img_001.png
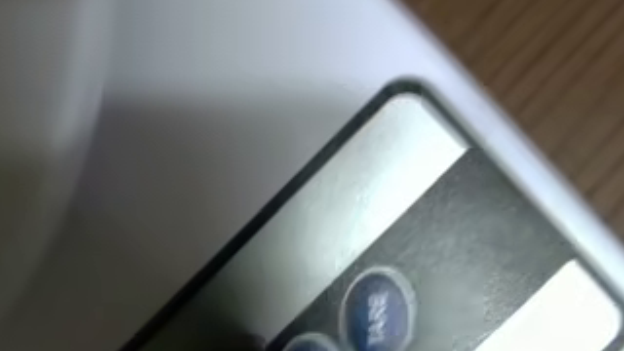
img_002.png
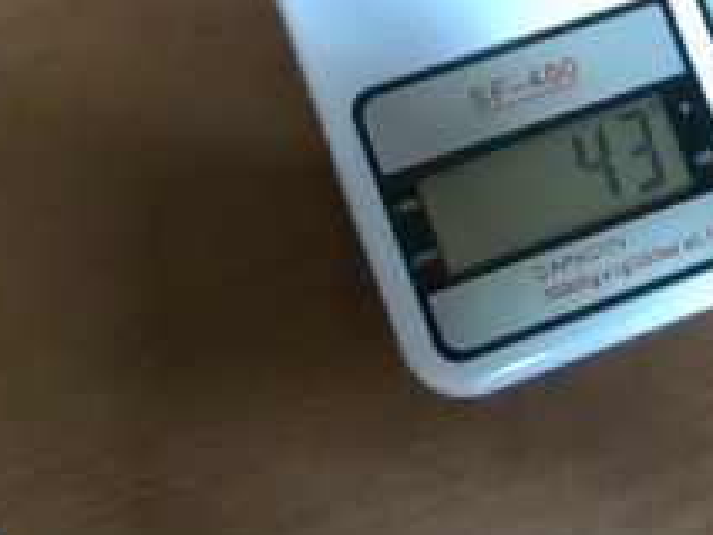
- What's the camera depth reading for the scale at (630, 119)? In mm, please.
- 212 millimeters.
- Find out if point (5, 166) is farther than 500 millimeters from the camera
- No.
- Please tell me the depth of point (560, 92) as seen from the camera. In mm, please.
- 213 millimeters.
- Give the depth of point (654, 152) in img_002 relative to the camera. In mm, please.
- 211 millimeters.
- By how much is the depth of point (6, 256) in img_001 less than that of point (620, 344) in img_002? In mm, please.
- 132 millimeters.
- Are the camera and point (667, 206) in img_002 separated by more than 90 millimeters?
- Yes.
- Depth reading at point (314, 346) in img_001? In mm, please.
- 95 millimeters.
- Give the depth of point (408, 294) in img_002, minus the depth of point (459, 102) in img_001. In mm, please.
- 115 millimeters.
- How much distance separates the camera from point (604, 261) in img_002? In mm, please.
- 209 millimeters.
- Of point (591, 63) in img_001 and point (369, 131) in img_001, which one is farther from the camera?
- Point (591, 63) in img_001.
